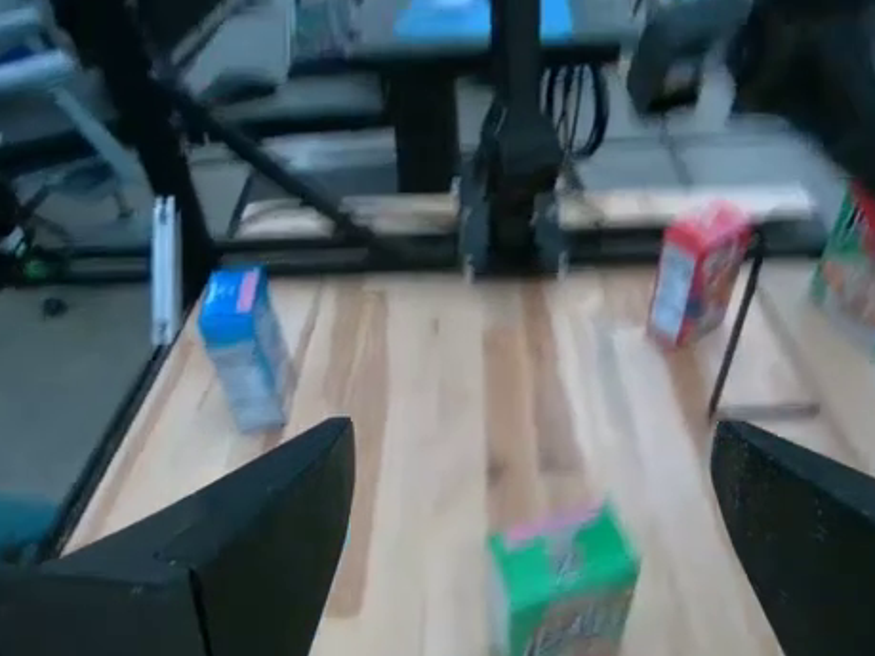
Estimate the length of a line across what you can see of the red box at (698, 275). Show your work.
True span: about 14.0 cm
Edge pixels: (685, 344), (714, 200)
Apparent span = sqrt((714 - 685)^2 + (344 - 200)^2) = 147 px
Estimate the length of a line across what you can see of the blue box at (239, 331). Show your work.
True span: about 14.5 cm
Edge pixels: (223, 267), (266, 430)
Apparent span = sqrt((266 - 223)^2 + (430 - 267)^2) = 169 px
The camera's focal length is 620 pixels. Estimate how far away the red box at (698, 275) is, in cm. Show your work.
Distance from the camera = focal length * true span / apparent span = 620 * 14.0 / 147 = 59.0 cm
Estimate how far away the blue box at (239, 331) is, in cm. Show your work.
Distance from the camera = focal length * true span / apparent span = 620 * 14.5 / 169 = 53.2 cm
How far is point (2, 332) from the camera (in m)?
2.007
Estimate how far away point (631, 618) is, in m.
0.414
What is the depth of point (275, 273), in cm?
73.0
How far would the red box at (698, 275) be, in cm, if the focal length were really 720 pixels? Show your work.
Distance from the camera = focal length * true span / apparent span = 720 * 14.0 / 147 = 68.6 cm
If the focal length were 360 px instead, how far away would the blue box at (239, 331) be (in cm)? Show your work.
Distance from the camera = focal length * true span / apparent span = 360 * 14.5 / 169 = 30.9 cm
